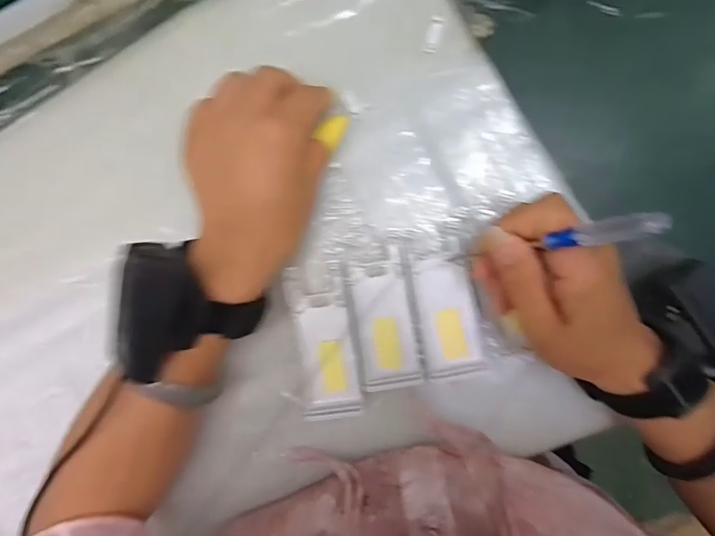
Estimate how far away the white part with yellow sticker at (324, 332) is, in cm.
33.3
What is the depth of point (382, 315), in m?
0.33
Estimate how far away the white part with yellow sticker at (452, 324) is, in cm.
33.2
